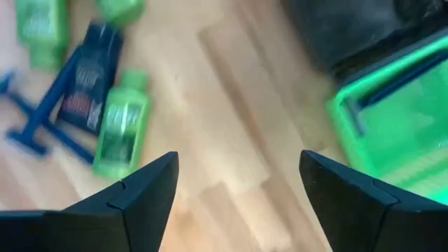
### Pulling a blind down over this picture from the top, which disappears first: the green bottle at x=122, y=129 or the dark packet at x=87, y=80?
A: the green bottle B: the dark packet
B: the dark packet

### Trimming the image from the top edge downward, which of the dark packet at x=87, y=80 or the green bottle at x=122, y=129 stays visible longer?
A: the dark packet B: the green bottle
B: the green bottle

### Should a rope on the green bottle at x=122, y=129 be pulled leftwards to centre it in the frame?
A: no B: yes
A: no

